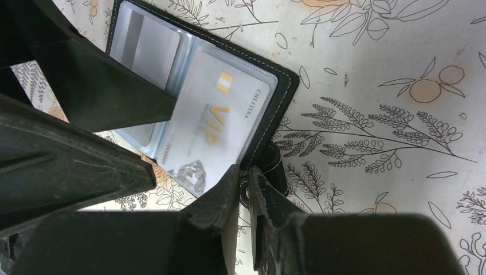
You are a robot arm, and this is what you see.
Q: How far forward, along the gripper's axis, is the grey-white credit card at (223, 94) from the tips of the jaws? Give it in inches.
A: 1.4 in.
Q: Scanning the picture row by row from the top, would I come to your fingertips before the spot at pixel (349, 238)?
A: Yes.
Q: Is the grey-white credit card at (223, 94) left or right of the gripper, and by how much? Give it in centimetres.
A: 1.2 cm left.
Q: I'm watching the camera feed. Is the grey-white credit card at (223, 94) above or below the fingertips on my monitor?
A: Above.
